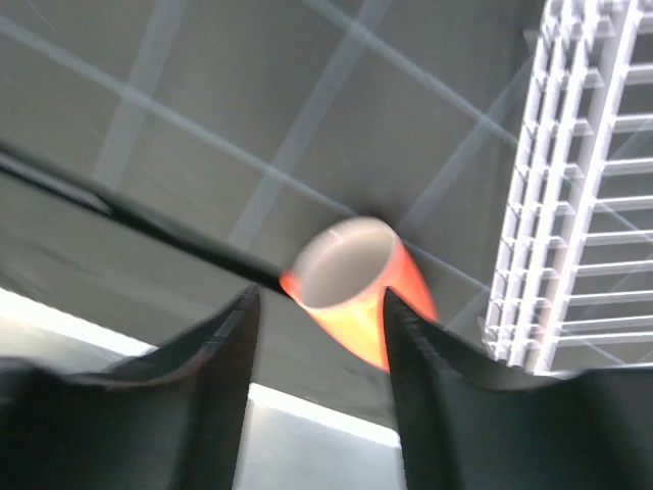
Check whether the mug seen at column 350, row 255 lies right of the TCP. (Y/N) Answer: Y.
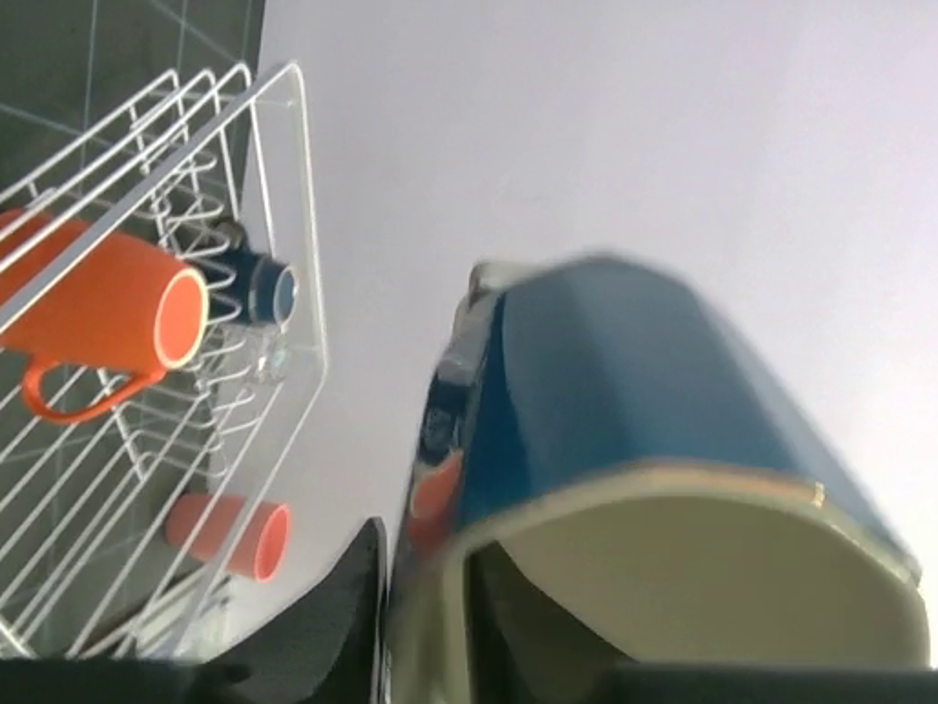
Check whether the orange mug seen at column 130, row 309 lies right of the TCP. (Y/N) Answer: N.
